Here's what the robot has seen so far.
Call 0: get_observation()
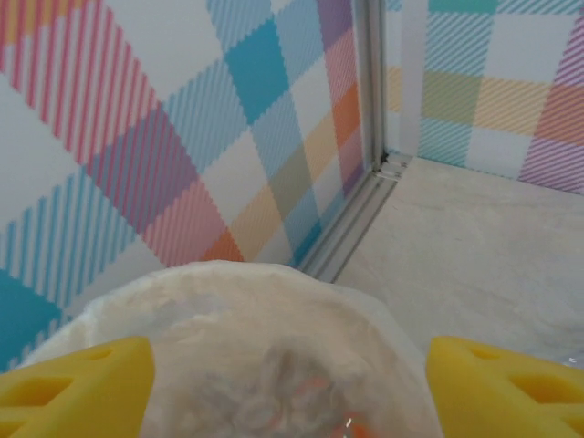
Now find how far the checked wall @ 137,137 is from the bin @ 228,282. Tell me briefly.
Around 156mm.
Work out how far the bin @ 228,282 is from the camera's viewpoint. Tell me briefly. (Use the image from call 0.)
234mm or so.
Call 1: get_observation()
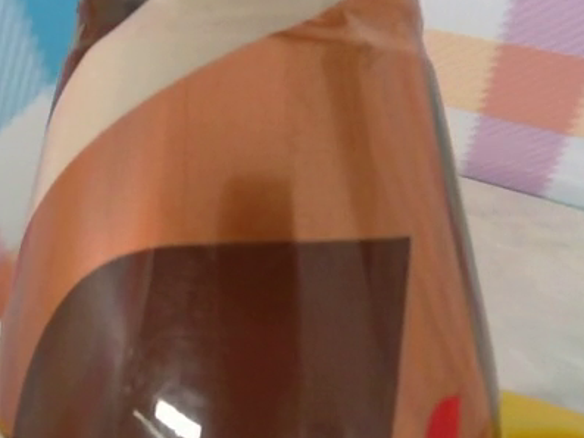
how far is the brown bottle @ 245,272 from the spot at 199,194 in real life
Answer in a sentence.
That's roughly 9mm.
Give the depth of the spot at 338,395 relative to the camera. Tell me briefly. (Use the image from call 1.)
Approximately 58mm.
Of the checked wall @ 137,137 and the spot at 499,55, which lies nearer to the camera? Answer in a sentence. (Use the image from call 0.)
The nearer one is the checked wall @ 137,137.
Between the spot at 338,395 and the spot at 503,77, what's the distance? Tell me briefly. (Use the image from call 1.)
Around 585mm, point to point.
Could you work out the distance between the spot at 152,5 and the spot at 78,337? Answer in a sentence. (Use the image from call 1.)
I'd say 38mm.
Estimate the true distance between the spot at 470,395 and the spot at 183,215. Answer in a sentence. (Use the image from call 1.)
The distance is about 37mm.
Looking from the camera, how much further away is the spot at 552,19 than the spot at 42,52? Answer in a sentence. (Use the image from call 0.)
The spot at 552,19 is farther by 204mm.
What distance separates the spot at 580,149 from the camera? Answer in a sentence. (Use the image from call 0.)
I'd say 515mm.
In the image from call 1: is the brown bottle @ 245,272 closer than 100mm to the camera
Yes
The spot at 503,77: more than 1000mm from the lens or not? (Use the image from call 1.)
No
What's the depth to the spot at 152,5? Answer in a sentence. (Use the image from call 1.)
The spot at 152,5 sits about 65mm away.
